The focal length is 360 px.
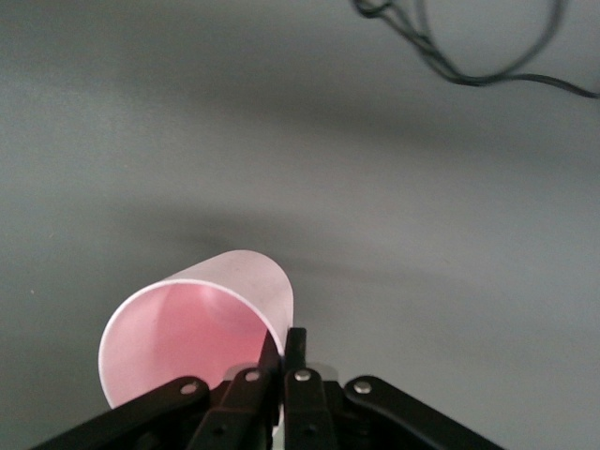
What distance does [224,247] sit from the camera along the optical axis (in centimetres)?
35.7

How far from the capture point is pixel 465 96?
32.6cm

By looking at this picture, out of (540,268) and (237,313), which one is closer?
(237,313)

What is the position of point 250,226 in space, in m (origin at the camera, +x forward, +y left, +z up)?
(0.353, 0.050, 0.000)

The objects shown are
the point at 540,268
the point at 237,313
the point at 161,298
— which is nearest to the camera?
the point at 161,298

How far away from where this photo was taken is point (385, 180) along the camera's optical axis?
341mm

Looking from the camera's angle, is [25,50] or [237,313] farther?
[25,50]

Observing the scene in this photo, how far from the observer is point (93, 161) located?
0.349m

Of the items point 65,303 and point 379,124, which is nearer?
point 379,124

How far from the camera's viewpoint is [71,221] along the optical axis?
1.179 ft

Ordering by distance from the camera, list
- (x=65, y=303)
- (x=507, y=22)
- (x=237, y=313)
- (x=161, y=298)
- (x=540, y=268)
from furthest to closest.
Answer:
(x=65, y=303), (x=540, y=268), (x=507, y=22), (x=237, y=313), (x=161, y=298)

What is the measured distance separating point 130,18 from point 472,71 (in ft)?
1.027

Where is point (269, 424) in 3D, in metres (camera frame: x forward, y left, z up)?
(0.124, 0.011, -0.068)

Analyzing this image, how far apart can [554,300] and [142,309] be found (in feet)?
1.222

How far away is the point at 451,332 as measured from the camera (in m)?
0.362

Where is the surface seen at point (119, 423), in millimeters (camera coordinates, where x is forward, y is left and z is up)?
(96, 49, -53)

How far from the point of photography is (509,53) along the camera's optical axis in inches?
12.58

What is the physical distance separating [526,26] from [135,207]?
0.395 metres

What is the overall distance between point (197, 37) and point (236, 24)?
38mm

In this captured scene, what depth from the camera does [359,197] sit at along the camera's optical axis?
0.344 meters

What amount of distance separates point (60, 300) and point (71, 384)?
9.6 cm

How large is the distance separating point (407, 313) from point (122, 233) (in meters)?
0.294

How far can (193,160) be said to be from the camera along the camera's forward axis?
34.5 centimetres
